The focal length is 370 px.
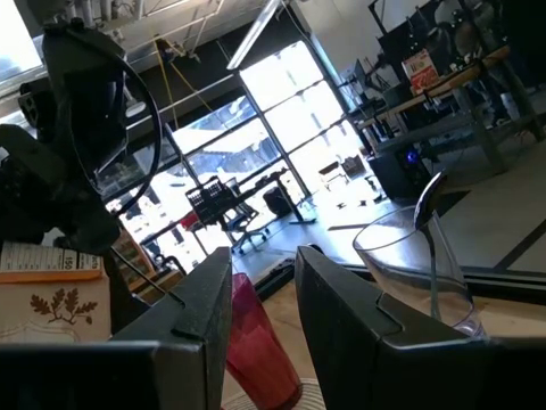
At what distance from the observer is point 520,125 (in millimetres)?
3580

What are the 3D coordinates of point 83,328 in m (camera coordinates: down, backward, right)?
(0.095, -0.275, -0.146)

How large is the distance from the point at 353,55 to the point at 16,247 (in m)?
4.432

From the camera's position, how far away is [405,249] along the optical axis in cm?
34.9

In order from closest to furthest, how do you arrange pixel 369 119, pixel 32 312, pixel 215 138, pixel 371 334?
pixel 371 334 → pixel 32 312 → pixel 369 119 → pixel 215 138

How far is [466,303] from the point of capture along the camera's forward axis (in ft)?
1.204

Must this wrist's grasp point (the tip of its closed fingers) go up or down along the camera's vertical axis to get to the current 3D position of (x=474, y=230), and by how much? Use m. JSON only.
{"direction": "down", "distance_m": 0.153}

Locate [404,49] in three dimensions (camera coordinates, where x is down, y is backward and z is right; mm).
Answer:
(-1513, -3700, 1271)

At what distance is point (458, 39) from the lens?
358.9cm

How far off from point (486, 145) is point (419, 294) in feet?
11.742

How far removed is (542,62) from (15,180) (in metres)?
4.677

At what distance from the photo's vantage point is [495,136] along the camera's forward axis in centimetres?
361.2

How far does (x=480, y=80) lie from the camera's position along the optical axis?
3.568 m

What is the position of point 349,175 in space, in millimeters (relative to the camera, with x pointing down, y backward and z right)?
(-395, -5169, 1036)

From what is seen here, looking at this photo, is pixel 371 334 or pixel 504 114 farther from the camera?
pixel 504 114

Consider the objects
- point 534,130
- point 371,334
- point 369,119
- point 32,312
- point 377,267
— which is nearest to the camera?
point 371,334

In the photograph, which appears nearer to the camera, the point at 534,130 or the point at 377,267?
the point at 377,267

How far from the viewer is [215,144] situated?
16.151ft

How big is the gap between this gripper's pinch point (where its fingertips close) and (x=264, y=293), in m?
0.730

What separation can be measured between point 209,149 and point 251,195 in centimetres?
82.7

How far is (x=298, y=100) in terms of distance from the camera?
504.4cm

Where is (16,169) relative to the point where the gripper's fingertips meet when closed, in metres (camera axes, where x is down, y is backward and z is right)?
(-0.045, -0.148, -0.191)

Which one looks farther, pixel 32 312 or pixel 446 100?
pixel 446 100

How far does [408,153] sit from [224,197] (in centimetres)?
228.9

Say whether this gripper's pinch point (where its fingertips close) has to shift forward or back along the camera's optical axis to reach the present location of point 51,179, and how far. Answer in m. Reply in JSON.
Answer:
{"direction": "forward", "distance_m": 0.130}

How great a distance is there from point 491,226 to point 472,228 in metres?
0.128

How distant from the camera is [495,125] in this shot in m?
3.645
